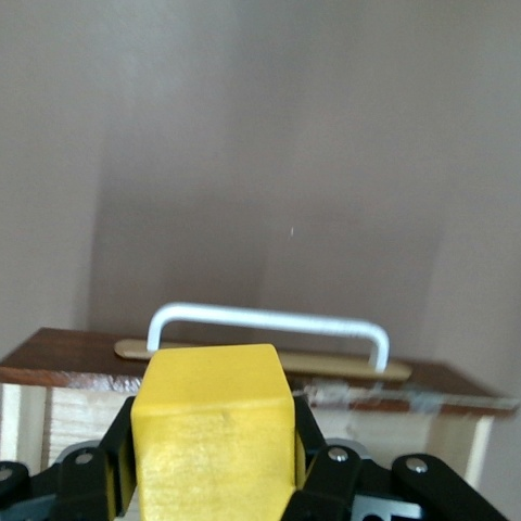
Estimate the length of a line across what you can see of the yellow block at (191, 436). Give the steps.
True span ≈ 5.0 cm
Opposite edges: (132, 440), (295, 430)
Span in the image = √((295 - 132)² + (440 - 430)²) = 163 px
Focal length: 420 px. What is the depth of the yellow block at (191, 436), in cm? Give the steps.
Depth = focal length · true span / span in the image = 420 · 5.0 / 163 = 12.9 cm
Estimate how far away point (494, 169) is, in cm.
43.4
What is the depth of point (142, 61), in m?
0.370
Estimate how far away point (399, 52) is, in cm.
39.8
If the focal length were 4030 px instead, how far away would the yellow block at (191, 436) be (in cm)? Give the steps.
Depth = focal length · true span / span in the image = 4030 · 5.0 / 163 = 123.6 cm
